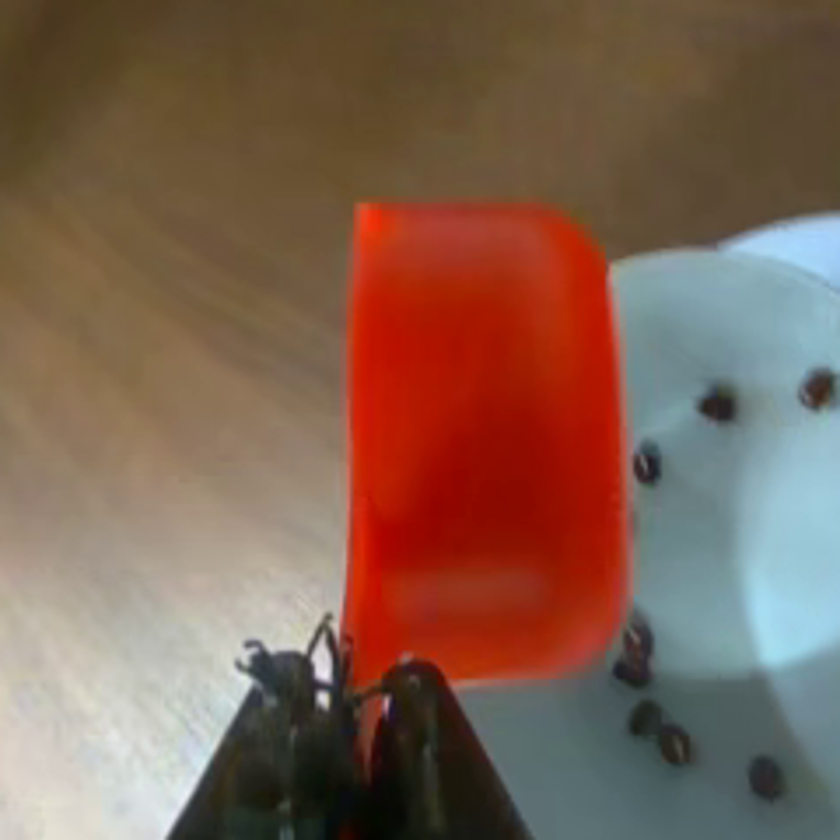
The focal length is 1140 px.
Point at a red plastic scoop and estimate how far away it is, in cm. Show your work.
Location: (488, 376)
Endpoints: (486, 208), (486, 677)
Size in pixels = 677 - 208 = 469 px
Physical size ≈ 4.9 cm
Distance = focal length × physical size / size in pixels = 1140 × 4.9 / 469 = 11.9 cm
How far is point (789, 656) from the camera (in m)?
0.23
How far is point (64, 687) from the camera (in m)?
0.51
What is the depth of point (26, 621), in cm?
55.6
